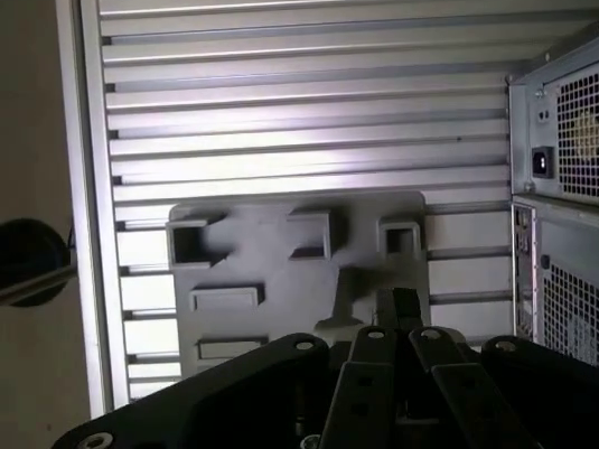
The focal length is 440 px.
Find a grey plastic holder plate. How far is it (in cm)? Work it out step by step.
Position in the image: (272, 269)
Edge pixels: (175, 291), (427, 263)
Size in the image = √((427 - 175)² + (291 - 263)²) = 254 px
Physical size ≈ 21.6 cm
Depth = focal length × physical size / size in the image = 440 × 21.6 / 254 = 37.4 cm
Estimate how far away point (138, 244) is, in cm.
38.4
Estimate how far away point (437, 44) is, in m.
0.371
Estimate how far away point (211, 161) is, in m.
0.379
